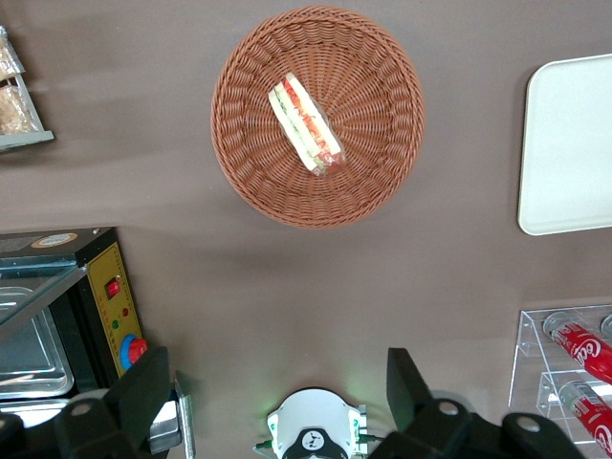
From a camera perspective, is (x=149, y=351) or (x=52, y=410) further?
(x=52, y=410)

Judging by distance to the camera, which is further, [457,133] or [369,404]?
[369,404]

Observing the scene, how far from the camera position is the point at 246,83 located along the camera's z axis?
1.708 feet

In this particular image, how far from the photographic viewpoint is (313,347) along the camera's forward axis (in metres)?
0.700

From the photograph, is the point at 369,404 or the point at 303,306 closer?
the point at 303,306

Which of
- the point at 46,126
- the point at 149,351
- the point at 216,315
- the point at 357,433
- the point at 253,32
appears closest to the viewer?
the point at 149,351

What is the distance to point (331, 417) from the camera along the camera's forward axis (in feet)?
2.219

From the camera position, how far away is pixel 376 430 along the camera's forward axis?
0.773m

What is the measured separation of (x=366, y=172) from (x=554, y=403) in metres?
0.608

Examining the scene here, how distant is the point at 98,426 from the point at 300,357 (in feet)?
2.098

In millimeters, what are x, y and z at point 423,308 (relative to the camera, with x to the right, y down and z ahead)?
(207, 134, 670)

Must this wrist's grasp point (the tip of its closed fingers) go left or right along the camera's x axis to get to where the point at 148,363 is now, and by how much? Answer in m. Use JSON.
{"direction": "left", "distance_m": 0.045}

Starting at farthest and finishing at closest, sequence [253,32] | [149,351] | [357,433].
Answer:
[357,433]
[253,32]
[149,351]

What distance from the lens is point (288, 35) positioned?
19.20 inches

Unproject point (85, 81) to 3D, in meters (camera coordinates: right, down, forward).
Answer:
(-0.326, -0.223, 0.538)

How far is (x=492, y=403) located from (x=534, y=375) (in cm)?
9.8

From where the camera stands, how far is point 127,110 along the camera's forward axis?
55.2 centimetres

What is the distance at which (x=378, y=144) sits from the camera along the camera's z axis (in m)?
0.555

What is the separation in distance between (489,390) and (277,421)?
0.423m

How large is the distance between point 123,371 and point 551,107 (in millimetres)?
783

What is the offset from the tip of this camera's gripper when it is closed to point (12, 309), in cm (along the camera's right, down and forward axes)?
(-31.2, 3.0, 24.0)

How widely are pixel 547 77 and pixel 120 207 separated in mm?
684

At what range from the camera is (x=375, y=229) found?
2.026 feet

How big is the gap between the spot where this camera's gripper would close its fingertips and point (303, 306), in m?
0.511

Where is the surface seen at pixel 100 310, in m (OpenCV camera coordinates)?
(-0.309, 0.113, 0.549)

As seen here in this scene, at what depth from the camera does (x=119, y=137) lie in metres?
0.566

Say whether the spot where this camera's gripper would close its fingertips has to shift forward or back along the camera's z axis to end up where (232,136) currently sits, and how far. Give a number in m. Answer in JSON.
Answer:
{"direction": "forward", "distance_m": 0.371}
